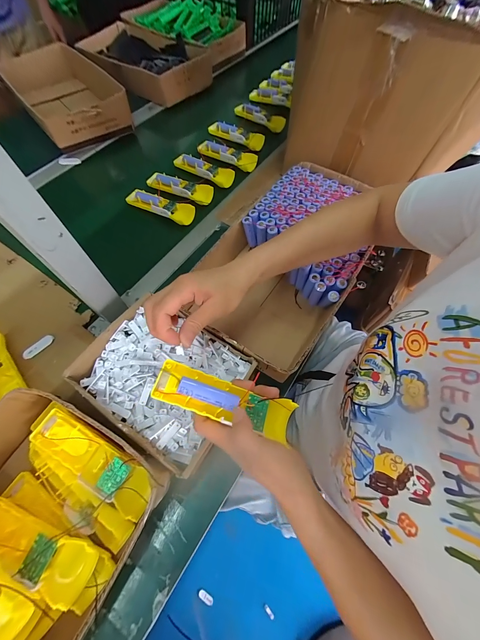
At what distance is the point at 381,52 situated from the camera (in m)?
0.398

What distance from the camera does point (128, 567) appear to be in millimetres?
311

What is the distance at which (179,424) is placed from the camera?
326mm

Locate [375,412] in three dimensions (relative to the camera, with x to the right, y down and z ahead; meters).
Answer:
(0.125, 0.085, 0.236)

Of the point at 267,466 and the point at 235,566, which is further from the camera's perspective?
the point at 235,566

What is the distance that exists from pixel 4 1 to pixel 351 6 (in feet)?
4.245

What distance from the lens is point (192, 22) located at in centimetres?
76.2

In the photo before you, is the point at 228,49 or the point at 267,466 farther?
the point at 228,49

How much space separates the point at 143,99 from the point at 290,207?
651 mm

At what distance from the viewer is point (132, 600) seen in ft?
0.979

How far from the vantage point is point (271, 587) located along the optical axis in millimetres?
872

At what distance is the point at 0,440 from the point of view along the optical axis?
12.53 inches

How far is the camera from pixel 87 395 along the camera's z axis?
32.4 cm

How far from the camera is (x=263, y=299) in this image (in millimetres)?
469

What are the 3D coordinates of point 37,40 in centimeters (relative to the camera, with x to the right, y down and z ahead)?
(-83.2, -114.9, 104.6)

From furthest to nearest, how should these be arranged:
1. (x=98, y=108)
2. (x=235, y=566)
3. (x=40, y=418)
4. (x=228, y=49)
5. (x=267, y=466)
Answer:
(x=235, y=566)
(x=228, y=49)
(x=98, y=108)
(x=40, y=418)
(x=267, y=466)

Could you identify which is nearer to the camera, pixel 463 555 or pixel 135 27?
pixel 463 555

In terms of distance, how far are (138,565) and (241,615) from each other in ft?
2.664

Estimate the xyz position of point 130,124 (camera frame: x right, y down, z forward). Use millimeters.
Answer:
(-286, -512, 668)

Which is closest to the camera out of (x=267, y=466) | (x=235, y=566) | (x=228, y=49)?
(x=267, y=466)

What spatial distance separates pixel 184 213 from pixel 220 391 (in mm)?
421

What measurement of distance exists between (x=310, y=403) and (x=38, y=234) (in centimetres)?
45.6

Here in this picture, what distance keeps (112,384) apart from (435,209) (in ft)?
1.454
